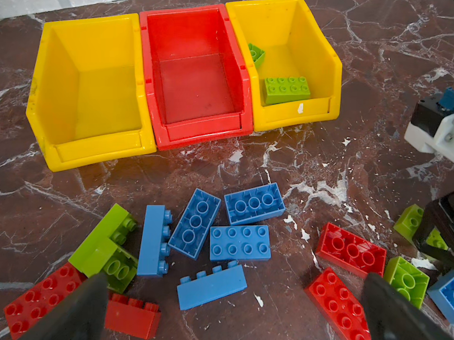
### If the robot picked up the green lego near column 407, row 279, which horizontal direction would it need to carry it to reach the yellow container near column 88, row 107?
left

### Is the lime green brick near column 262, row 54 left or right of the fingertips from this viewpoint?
right

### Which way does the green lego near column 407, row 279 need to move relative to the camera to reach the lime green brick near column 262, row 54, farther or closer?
farther

